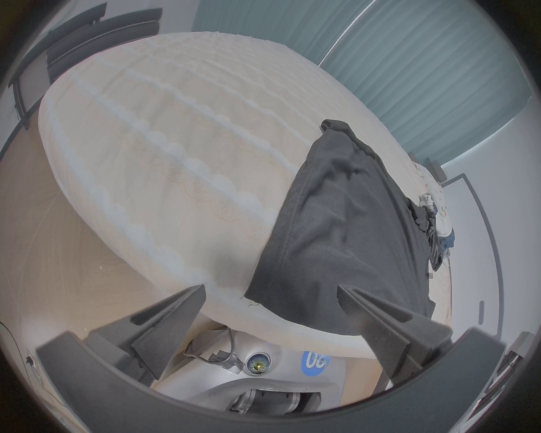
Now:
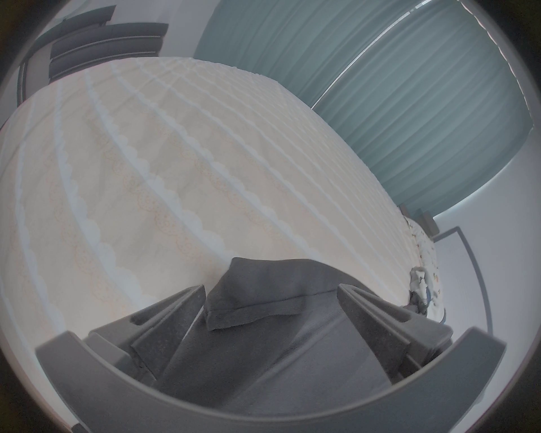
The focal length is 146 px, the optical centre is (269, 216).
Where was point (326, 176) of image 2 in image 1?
[345, 110]
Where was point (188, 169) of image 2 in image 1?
[282, 91]
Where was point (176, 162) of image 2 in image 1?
[275, 87]
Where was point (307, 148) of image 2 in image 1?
[329, 93]
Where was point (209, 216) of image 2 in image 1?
[301, 109]
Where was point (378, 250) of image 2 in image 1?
[388, 161]
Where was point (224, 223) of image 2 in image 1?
[308, 113]
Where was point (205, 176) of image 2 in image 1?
[291, 95]
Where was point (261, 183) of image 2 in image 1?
[315, 104]
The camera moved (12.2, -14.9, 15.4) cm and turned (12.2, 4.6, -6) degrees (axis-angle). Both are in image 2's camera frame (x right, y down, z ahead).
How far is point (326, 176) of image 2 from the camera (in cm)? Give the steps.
In image 1: (345, 110)
Lens distortion: too large to triangulate
Depth by eye ≈ 34.2 cm
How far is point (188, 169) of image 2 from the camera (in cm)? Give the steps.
In image 1: (282, 91)
Lens distortion: too large to triangulate
Depth by eye ≈ 15.0 cm
